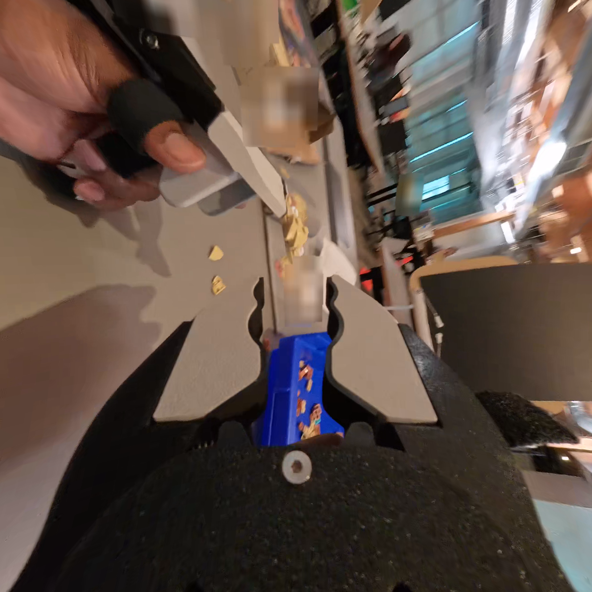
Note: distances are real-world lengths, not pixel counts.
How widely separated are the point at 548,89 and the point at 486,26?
1.867 m

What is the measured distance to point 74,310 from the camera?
0.173m

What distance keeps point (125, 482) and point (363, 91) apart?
3467 mm

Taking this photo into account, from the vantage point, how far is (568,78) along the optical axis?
3.506 metres

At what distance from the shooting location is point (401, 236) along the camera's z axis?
457.9 cm

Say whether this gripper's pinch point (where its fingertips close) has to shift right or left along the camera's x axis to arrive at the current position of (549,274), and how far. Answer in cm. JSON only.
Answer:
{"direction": "right", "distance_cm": 56.2}

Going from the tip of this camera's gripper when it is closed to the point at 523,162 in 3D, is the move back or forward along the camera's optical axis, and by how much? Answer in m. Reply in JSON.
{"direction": "forward", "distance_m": 4.757}

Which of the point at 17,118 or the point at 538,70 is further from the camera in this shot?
the point at 538,70

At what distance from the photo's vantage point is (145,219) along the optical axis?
0.748 feet

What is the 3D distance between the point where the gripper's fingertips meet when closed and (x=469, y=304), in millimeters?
577

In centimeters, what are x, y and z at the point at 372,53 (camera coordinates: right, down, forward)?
(89.2, -284.2, 291.4)

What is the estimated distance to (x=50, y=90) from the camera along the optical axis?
0.388ft

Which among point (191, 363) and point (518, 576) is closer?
point (518, 576)

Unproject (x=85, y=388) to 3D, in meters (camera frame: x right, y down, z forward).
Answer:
(-0.143, 0.063, 0.169)

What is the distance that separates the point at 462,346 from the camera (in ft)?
1.774

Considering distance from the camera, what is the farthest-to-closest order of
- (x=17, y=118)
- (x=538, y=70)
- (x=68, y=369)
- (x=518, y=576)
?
(x=538, y=70) → (x=68, y=369) → (x=17, y=118) → (x=518, y=576)

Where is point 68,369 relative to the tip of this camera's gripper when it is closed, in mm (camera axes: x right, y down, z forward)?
(-150, 58, 20)

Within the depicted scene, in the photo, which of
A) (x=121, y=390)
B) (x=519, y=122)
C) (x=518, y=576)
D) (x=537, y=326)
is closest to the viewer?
(x=518, y=576)

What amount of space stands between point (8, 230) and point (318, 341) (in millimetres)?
278

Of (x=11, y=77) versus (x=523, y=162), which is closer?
(x=11, y=77)

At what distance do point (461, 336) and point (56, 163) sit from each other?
670mm

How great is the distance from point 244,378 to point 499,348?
636 millimetres

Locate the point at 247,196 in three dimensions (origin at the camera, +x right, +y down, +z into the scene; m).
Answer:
(-0.034, -0.070, 0.175)

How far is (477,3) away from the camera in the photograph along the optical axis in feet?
15.001

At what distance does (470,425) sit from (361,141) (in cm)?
316.3

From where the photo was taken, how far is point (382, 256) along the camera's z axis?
183.0 centimetres

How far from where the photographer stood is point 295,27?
44.9cm
